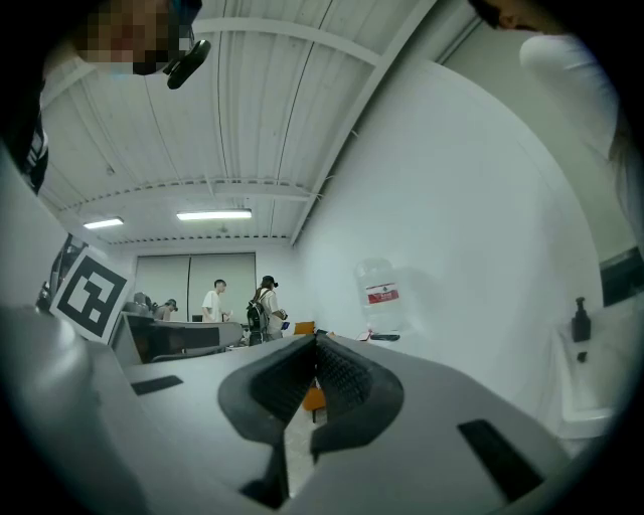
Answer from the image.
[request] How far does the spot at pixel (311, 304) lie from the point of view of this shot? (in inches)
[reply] That's 115.5 inches.
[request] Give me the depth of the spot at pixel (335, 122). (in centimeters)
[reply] I'd say 130.1 centimeters.
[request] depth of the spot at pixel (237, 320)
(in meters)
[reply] The spot at pixel (237, 320) sits about 3.158 meters away.
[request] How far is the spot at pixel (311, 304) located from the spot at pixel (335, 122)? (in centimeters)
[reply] Roughly 288.9 centimeters in a straight line.
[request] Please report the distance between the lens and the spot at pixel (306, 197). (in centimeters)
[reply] About 224.5 centimeters from the camera.
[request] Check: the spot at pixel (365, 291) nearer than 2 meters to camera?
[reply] Yes.
